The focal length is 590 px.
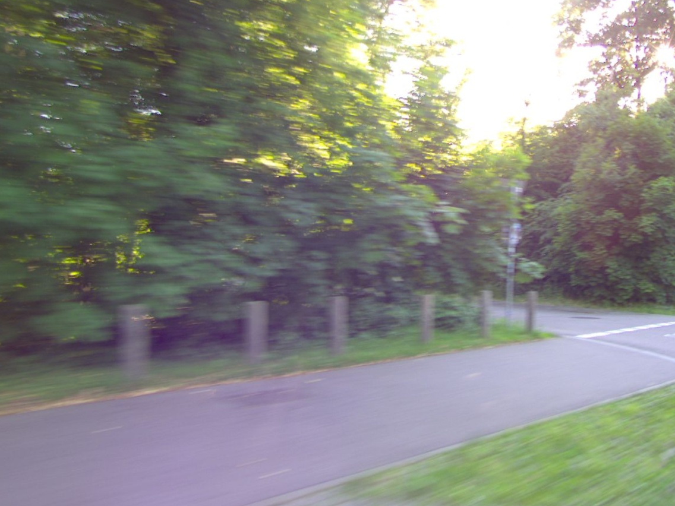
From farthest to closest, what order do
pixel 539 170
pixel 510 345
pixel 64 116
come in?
pixel 539 170, pixel 510 345, pixel 64 116

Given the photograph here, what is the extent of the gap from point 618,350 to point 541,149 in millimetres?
18778

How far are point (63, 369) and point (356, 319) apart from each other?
5.02 meters

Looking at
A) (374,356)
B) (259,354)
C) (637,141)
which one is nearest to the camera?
(259,354)

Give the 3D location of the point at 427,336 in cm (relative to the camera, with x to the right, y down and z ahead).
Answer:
(148, 132, 965)

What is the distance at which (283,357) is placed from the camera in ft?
27.0

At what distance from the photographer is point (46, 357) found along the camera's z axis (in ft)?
23.1

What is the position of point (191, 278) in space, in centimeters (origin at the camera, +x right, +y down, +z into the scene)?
(-179, 30, 726)

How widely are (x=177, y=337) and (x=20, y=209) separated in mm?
3159

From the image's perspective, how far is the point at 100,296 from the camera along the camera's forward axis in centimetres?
687

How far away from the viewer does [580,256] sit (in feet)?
66.0

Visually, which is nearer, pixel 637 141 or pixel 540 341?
pixel 540 341

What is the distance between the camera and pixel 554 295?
71.2 feet

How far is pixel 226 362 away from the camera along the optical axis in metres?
7.42

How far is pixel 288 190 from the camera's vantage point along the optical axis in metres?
8.33

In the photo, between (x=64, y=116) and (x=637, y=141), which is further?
(x=637, y=141)

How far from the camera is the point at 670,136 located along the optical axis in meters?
19.0

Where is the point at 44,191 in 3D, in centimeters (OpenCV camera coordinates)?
(-310, -62, 629)

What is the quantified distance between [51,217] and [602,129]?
2003 centimetres

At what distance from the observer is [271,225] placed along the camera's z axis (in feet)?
29.5

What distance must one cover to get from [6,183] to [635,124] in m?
18.7

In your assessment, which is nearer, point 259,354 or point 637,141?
point 259,354

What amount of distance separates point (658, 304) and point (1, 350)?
63.0 ft
